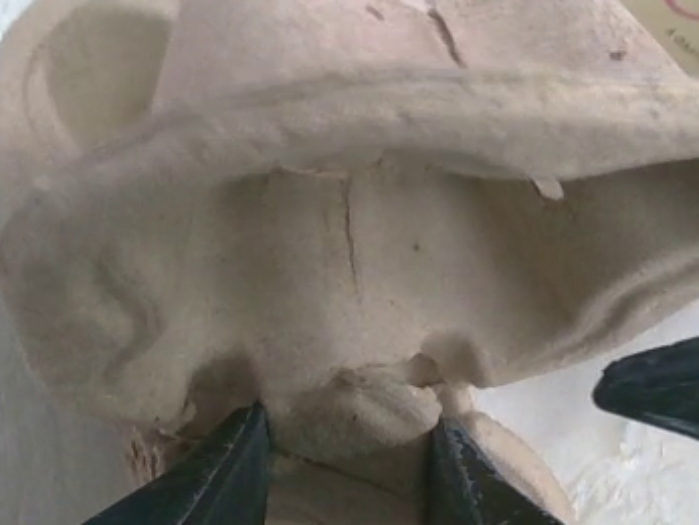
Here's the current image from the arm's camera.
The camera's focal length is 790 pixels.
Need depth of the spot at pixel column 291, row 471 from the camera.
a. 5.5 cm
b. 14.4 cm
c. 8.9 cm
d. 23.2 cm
b. 14.4 cm
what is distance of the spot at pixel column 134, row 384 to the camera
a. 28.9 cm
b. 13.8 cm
b. 13.8 cm
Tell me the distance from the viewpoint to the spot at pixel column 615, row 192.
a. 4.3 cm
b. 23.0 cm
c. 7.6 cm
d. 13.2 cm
d. 13.2 cm
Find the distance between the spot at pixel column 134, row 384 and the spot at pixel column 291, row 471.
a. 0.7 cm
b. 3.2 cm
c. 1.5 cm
b. 3.2 cm
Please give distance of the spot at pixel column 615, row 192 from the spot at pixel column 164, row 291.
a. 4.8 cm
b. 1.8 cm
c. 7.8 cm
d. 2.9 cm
c. 7.8 cm
